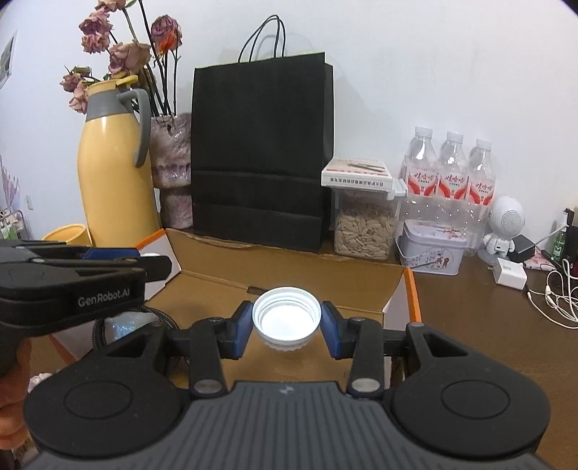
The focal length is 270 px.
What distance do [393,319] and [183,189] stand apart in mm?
451

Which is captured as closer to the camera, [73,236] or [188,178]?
[73,236]

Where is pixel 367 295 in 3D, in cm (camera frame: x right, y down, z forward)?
(9.3, 6.4, 30.4)

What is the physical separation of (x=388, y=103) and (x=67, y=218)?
1.227 metres

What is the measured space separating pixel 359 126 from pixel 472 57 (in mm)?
290

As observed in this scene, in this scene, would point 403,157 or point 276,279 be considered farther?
point 403,157

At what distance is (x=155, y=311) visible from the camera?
248 millimetres

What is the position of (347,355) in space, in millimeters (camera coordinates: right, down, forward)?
(23, 44, 96)

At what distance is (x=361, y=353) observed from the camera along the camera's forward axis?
0.072 m

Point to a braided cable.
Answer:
(105, 327)

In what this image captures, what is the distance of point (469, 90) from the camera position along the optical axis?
1.201 ft

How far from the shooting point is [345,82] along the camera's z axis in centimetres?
43.8

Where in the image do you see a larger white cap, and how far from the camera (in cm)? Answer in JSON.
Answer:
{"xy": [286, 318], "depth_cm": 13.7}

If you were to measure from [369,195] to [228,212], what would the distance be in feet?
0.829

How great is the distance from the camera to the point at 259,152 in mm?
429

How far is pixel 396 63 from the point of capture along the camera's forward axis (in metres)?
0.392

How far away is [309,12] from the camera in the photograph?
0.388m

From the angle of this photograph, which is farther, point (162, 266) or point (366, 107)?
point (366, 107)

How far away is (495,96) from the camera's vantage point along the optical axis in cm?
34.9
